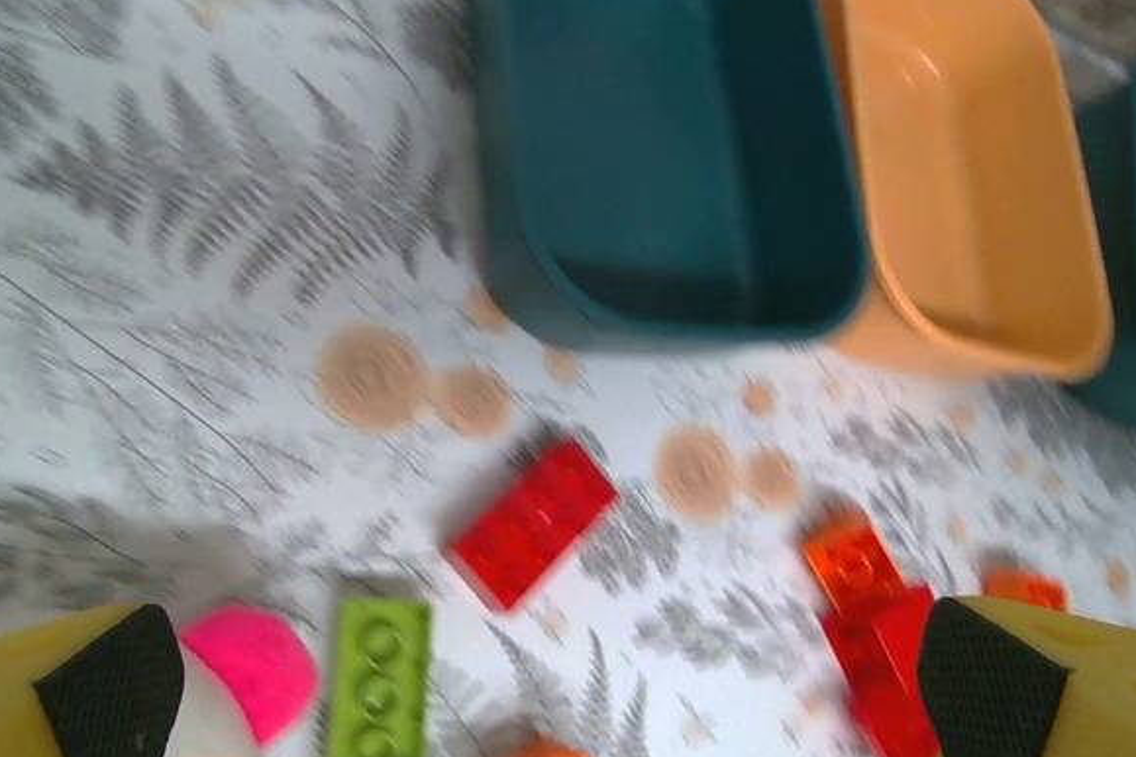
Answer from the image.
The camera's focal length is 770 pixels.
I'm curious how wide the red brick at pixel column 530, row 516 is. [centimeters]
3.3

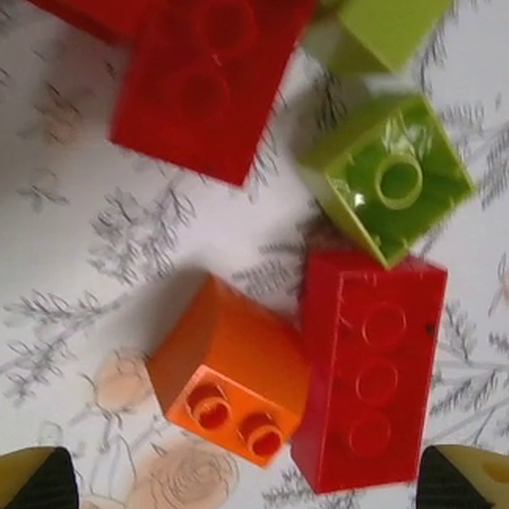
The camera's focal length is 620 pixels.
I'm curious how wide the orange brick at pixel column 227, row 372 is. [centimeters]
4.1

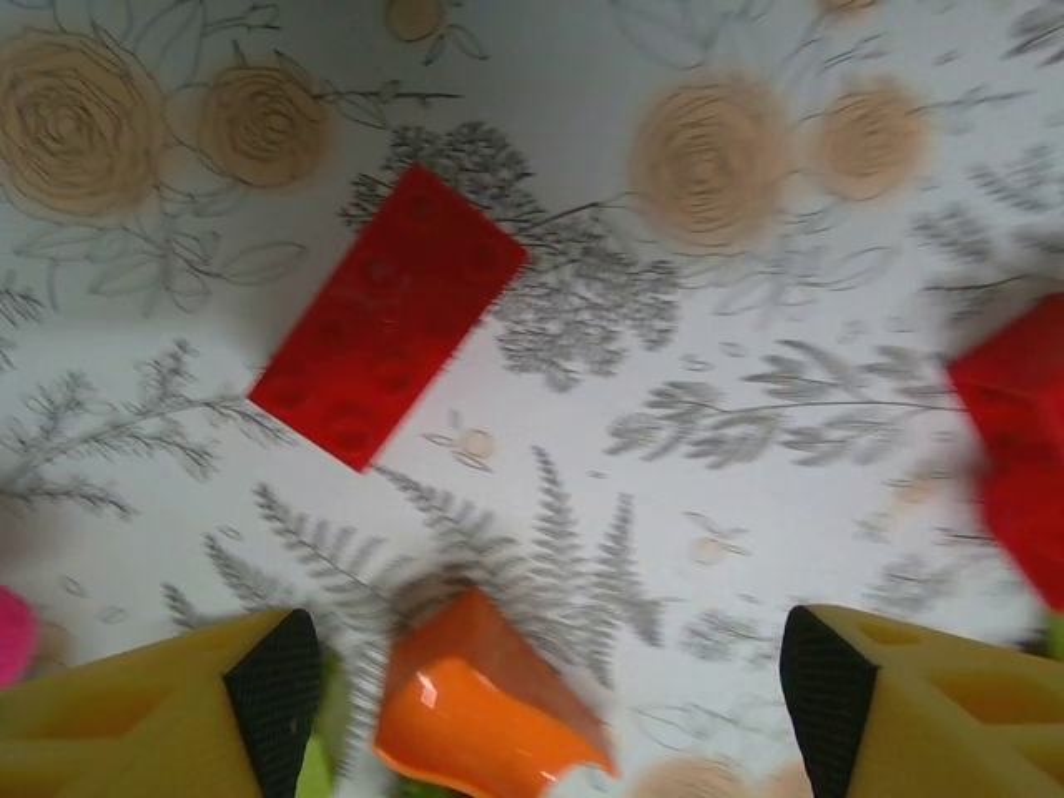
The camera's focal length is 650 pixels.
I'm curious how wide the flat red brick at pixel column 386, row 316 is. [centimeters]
3.1

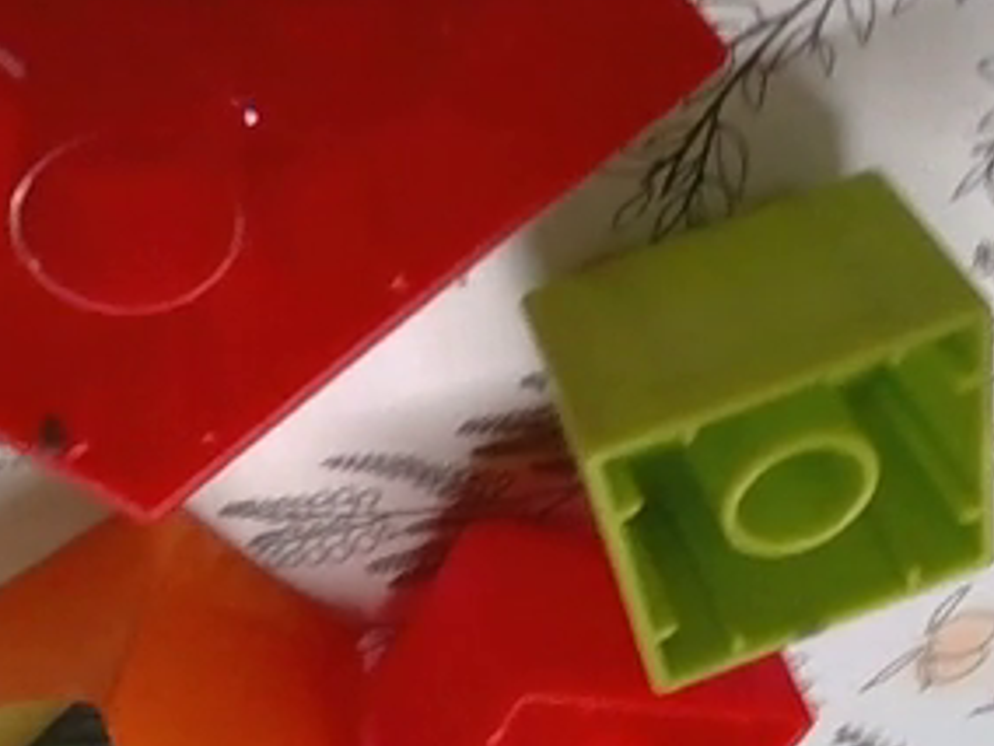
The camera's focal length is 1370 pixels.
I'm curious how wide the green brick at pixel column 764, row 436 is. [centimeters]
3.2

